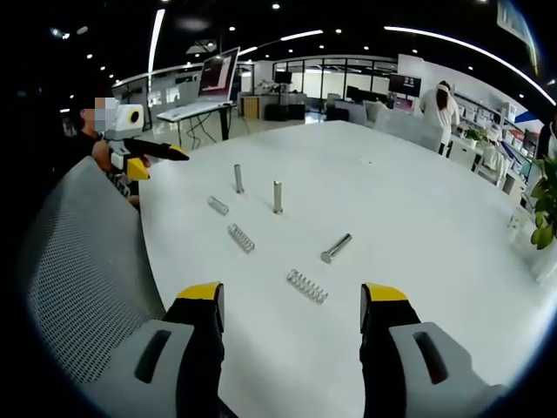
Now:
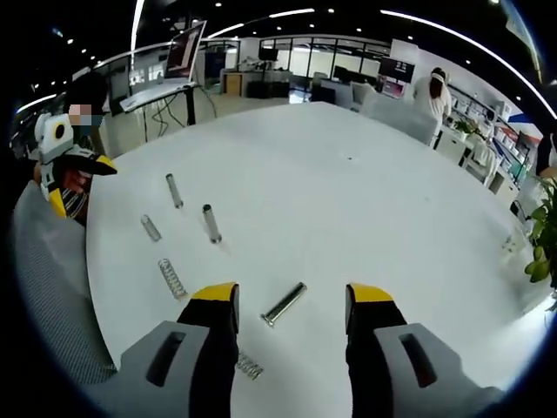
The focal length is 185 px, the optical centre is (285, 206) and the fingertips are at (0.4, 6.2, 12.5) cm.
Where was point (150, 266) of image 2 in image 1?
[219, 231]
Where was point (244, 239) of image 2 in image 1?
[298, 211]
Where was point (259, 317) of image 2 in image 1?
[320, 257]
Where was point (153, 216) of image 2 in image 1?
[219, 197]
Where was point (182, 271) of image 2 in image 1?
[250, 232]
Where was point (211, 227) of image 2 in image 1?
[277, 201]
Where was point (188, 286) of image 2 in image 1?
[257, 241]
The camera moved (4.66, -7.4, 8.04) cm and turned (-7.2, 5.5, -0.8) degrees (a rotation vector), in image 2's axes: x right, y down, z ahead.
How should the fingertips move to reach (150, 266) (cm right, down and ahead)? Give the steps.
Match in image 1: (219, 231)
Lens distortion: too large to triangulate
Depth by eye: about 18.1 cm
Right of the camera: about -17.4 cm
Down from the camera: about 7.8 cm
Offset = (right, down, depth) - fingertips = (-17.4, 7.8, 18.1) - (0.4, 6.2, 12.5) = (-17.8, 1.6, 5.6) cm
Would the fingertips close on that exact spot? no
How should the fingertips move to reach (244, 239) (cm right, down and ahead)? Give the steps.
Match in image 1: (298, 211)
Lens distortion: small
Without the rotation = (298, 211) rotated by (7.2, -5.5, 0.8) degrees = (280, 188)
Shift in y = 188 - 239 = -51 px
Pixels from centre = 188 - 206 = -18 px
Depth = (focal length * move down - pixels from centre * move ahead) / shift = (185 * (-7.4) - (-18) * 8.04) / (-51) = (-1369 - (-144.72)) / (-51) = -1224.28 / (-51) = 24.0 cm
Right of the camera: about -5.5 cm
Down from the camera: about 4.3 cm
Offset = (right, down, depth) - fingertips = (-5.5, 4.3, 24.0) - (0.4, 6.2, 12.5) = (-5.9, -1.9, 11.5) cm
Would the fingertips close on that exact spot? no
